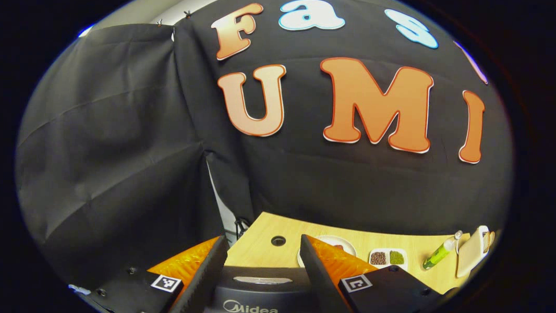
(1) Using depth, how far is the spot at [323, 173] from the spot at [292, 190] (inches)? A rough figure will do. Say it as you would aloud.
Solution: Seven inches
(2) Using depth, how far is the spot at [124, 168] from the spot at [378, 215] (inches)? A rough figure will do. Say it as you would aloud.
Solution: Forty inches
(3) Using depth, how far is the spot at [383, 153] from the spot at [351, 267] (inches)? A rough figure will do. Say it as you would aloud.
Solution: Nineteen inches
